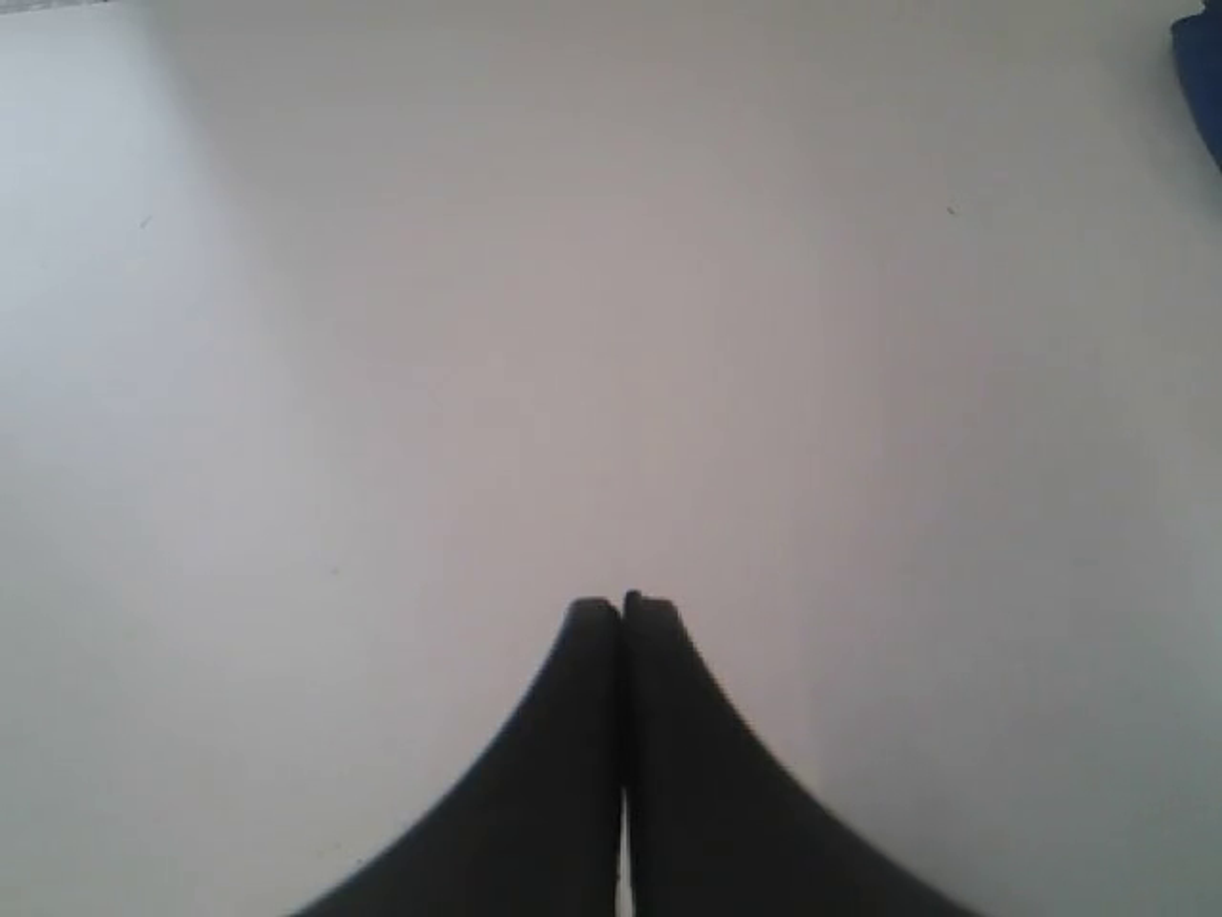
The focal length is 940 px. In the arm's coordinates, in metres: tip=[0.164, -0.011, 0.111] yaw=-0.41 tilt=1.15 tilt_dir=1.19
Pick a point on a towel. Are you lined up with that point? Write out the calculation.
Towel: at (1203, 58)
Spot straight below the gripper: below the image
Gap right in the image ≈ 0.259 m
Gap up in the image ≈ 0.349 m
Image right, in the arm's axes = (cos(yaw), sin(yaw)) = (cos(-0.41), sin(-0.41)) = (0.917, -0.399)
Image up, in the arm's axes = (-sin(yaw), cos(yaw)) = (0.399, 0.917)
Move = gap right * image right + gap up * image up = 0.259 * (0.917, -0.399) + 0.349 * (0.399, 0.917) = (0.377, 0.217) m
Target = tip + move = (0.164, -0.011) + (0.377, 0.217) = (0.541, 0.206) m
Length of the move = sqrt(0.377^2 + 0.217^2) = 0.435 m
Lined up (within 0.02 m)? 0.435 >= 0.02, so no
